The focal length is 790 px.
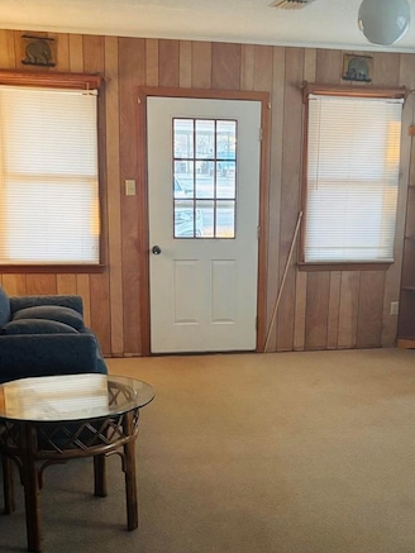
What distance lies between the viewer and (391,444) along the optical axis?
419 centimetres

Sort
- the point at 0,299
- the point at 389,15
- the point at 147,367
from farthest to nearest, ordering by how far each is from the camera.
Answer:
the point at 147,367, the point at 0,299, the point at 389,15

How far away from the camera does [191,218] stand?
6.16 metres

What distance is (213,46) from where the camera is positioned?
6.06 metres

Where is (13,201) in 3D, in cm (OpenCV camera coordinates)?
(-141, -53, 597)

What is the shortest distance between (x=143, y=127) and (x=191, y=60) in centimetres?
60

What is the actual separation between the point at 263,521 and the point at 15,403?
1.14 meters

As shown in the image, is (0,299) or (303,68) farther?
(303,68)

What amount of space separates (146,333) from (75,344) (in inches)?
86.5

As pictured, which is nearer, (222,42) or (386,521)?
(386,521)

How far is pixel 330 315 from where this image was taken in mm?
6472

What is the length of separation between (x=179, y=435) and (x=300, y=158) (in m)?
2.79

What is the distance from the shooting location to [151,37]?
5.98m

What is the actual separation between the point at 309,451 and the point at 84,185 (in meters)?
2.88

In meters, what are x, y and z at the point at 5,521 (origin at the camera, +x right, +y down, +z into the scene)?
(-0.85, 1.04, 3.29)

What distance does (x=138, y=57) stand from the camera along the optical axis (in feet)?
19.6

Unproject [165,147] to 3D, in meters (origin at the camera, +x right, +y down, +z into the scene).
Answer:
(-0.31, -0.95, 6.06)

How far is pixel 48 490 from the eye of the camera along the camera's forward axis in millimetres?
3646

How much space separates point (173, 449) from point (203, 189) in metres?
2.56

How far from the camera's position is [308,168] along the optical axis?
6293 millimetres

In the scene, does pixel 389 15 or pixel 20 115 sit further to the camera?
pixel 20 115

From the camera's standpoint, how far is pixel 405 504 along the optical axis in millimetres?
3418

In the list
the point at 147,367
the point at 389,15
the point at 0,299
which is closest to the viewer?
the point at 389,15
